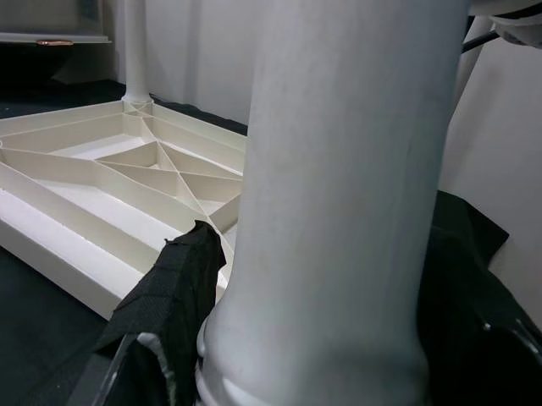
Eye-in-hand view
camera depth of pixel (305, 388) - 5.7 cm.
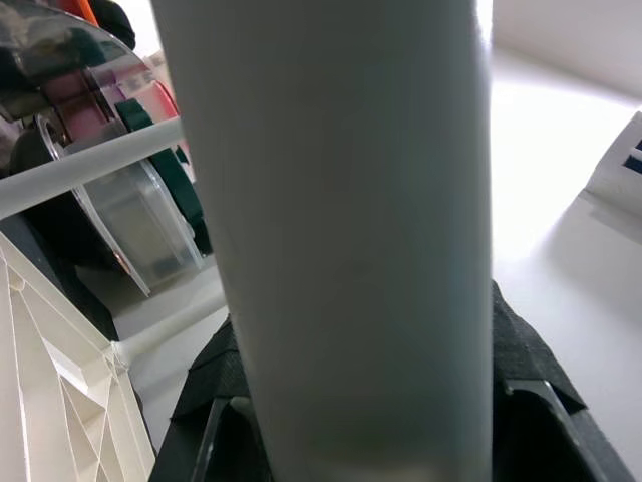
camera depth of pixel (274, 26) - 4.0 cm.
